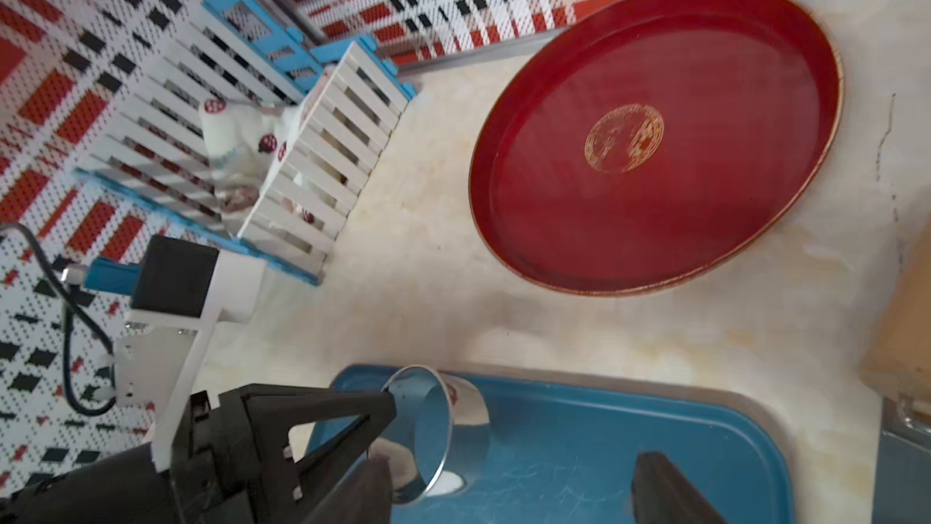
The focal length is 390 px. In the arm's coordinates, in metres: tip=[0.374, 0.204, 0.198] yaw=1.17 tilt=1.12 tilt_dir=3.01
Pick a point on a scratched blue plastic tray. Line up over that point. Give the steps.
Scratched blue plastic tray: at (543, 523)
Spot straight below the gripper: (657, 521)
Gap right in the picture ≈ -0.072 m
Gap up in the picture ≈ -0.001 m
Picture right, in the arm's axes = (cos(yaw), sin(yaw)) = (cos(1.17), sin(1.17)) = (0.390, 0.921)
Picture up, in the arm's axes = (-sin(yaw), cos(yaw)) = (-0.921, 0.390)
Move = gap right × picture right + gap up × picture up = -0.072 × (0.390, 0.921) + (-0.001) × (-0.921, 0.390) = (-0.027, -0.067) m
Target = tip + move = (0.374, 0.204) + (-0.027, -0.067) = (0.347, 0.137) m
Length of the move = √((-0.027)² + (-0.067)²) = 0.072 m
Lined up already (within 0.02 m)? 0.072 ≥ 0.02, so no
